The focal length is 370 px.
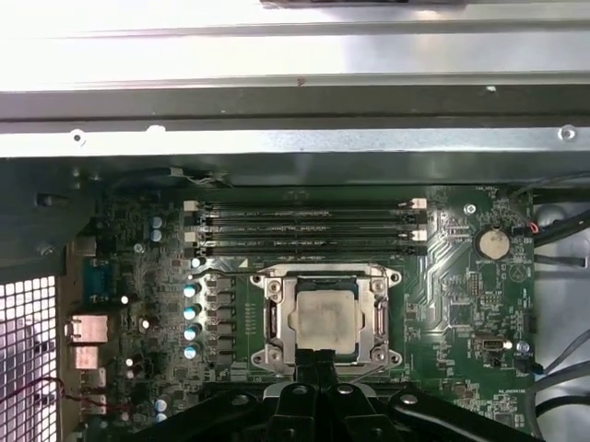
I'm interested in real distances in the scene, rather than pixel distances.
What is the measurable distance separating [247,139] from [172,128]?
21 mm

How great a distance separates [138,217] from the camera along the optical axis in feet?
0.830

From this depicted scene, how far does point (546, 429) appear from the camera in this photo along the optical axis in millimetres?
259

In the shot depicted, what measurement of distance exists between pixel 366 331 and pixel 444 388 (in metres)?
0.069

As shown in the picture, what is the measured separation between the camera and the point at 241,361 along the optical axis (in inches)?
9.86

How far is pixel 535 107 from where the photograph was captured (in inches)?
3.93

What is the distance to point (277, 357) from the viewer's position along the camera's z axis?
24.5 centimetres

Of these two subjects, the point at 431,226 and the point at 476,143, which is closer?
the point at 476,143

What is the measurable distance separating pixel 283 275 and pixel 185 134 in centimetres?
15.7

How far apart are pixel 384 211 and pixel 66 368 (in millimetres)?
225

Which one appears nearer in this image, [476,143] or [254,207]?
[476,143]

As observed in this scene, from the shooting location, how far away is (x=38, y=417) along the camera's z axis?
20.1cm

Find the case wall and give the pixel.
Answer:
(295, 55)

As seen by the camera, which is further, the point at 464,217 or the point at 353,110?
the point at 464,217

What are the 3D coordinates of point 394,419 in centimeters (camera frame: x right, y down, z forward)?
(3.0, 5.7, 10.6)

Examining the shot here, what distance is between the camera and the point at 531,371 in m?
0.243

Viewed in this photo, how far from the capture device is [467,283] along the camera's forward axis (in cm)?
24.8

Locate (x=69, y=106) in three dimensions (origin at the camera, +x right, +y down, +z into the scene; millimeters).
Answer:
(-63, -34, 103)
